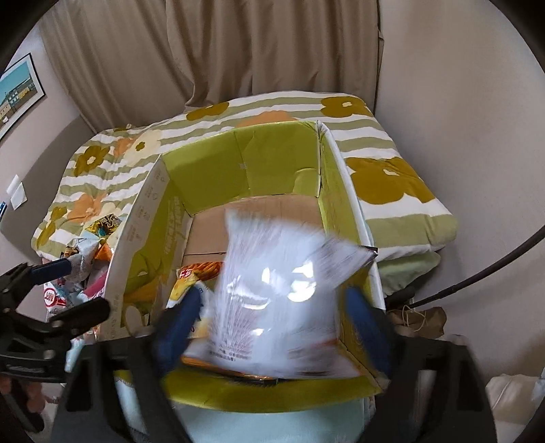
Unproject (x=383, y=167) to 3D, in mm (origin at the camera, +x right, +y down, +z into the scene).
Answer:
(322, -188, 526)

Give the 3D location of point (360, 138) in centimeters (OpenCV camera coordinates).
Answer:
(32.5, -34.5, 66.8)

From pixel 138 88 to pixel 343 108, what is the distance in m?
1.332

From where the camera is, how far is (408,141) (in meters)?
0.754

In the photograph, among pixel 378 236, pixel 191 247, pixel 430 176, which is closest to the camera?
pixel 191 247

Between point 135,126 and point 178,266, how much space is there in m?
1.624

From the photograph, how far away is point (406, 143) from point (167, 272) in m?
1.052

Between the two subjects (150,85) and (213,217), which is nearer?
(213,217)

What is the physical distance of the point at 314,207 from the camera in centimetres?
31.2

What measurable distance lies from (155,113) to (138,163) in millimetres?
635

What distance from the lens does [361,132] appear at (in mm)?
689

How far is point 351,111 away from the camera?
794 millimetres

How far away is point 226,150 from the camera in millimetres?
285

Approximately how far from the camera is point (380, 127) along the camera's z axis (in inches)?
27.35

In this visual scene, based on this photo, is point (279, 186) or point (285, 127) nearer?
point (285, 127)

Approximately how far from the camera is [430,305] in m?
0.528

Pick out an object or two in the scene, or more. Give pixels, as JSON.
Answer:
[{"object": "white snack bag", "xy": [283, 293]}]

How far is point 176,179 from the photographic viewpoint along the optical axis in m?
0.295
